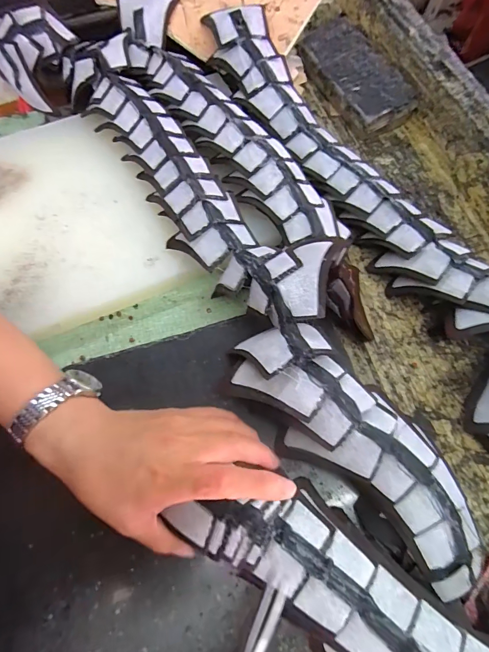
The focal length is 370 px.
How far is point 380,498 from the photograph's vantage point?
0.26 metres

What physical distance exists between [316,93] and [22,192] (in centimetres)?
39.0

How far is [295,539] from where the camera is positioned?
23.3cm

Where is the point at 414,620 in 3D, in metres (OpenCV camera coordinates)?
(0.101, 0.175, 0.221)

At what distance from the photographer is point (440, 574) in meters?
0.25

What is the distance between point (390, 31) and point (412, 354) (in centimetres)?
40.7

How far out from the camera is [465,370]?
356 mm

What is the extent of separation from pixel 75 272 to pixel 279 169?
22.0cm

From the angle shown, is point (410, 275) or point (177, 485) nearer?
point (177, 485)

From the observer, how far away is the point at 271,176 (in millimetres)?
358

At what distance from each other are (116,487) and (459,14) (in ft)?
7.93

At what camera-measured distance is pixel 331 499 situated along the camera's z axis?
0.28 meters

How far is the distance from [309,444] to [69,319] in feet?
0.80

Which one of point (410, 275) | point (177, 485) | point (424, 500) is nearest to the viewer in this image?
point (177, 485)

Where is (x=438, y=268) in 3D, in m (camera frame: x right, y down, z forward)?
(0.177, -0.052, 0.338)

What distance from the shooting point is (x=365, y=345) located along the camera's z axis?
36.2 cm

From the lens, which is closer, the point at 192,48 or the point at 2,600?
the point at 2,600

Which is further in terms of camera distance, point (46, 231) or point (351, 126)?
point (351, 126)

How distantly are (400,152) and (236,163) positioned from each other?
0.22 metres

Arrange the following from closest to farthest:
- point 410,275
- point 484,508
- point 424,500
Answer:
1. point 424,500
2. point 484,508
3. point 410,275

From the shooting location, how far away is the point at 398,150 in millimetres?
459

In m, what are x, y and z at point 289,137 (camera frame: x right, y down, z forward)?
(0.050, -0.213, 0.419)

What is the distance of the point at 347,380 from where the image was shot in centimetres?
27.6
